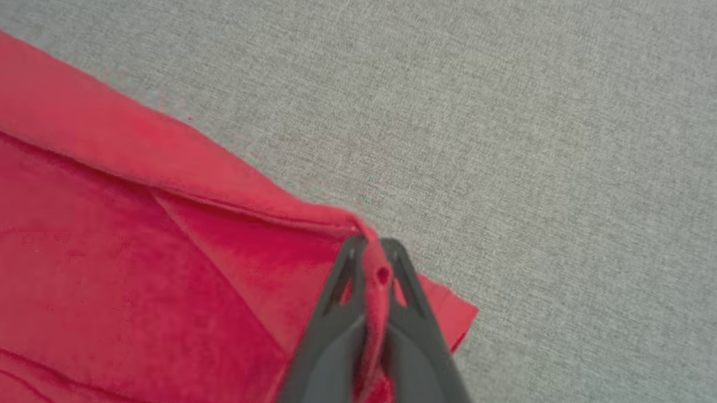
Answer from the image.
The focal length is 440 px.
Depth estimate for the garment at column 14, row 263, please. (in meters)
0.152
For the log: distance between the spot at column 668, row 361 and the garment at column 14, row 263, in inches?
9.5
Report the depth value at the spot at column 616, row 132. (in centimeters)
18.5
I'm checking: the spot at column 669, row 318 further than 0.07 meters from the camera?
Yes
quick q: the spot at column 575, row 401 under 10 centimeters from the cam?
No
